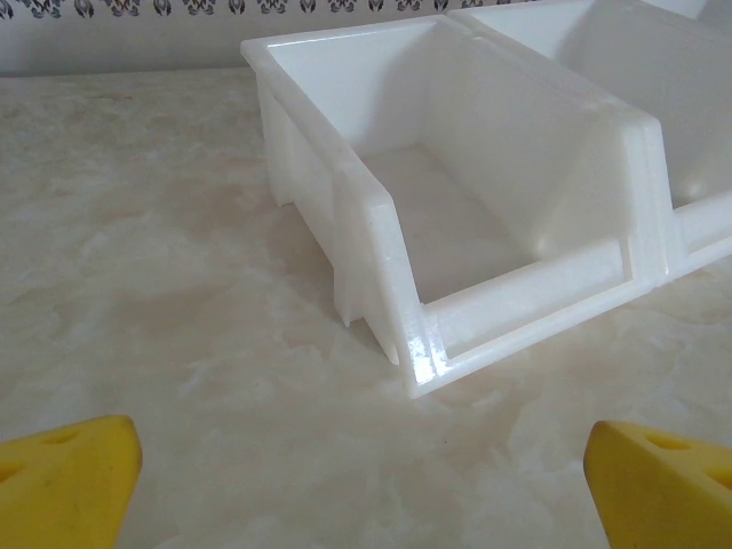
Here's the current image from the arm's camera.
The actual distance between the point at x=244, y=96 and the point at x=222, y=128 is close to 5.0 cm.
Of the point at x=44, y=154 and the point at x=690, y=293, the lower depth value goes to the point at x=690, y=293.
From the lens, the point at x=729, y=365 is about 19.0 cm away.
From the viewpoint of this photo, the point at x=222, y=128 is 31.7 cm away.
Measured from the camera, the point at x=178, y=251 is 23.2 cm away.
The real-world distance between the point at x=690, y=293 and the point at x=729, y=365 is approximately 4.2 cm.
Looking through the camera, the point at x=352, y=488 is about 15.5 cm away.
